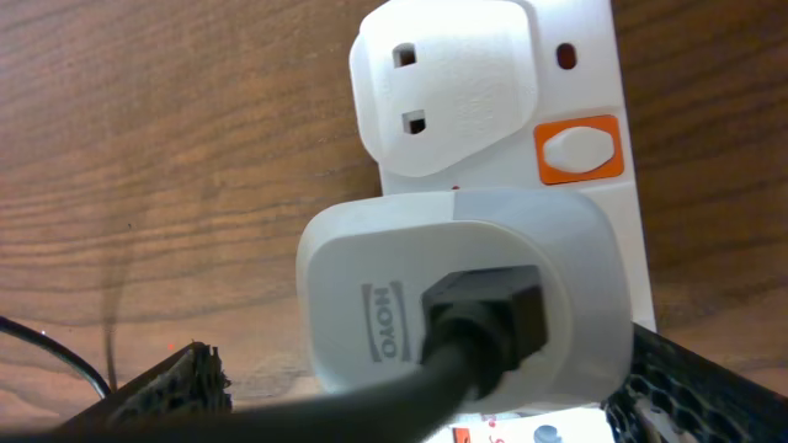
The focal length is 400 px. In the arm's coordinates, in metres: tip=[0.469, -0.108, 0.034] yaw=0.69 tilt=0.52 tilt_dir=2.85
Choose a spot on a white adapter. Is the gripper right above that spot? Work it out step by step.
White adapter: pixel (384, 245)
Going straight down, the gripper lands at: (389, 366)
Offset right in the picture ≈ 0.003 m
Offset up in the picture ≈ 0.029 m
Picture right, in the arm's axes = (cos(yaw), sin(yaw)) = (cos(0.69), sin(0.69)) = (0.771, 0.637)
Picture up, in the arm's axes = (-sin(yaw), cos(yaw)) = (-0.637, 0.771)
Move = offset right × picture right + offset up × picture up = 0.003 × (0.771, 0.637) + 0.029 × (-0.637, 0.771) = (-0.016, 0.024) m
Target = tip + move = (0.469, -0.108) + (-0.016, 0.024) = (0.453, -0.084) m
Distance to move = √((-0.016)² + 0.024²) = 0.029 m
Lined up (within 0.02 m)? 0.029 ≥ 0.02, so no
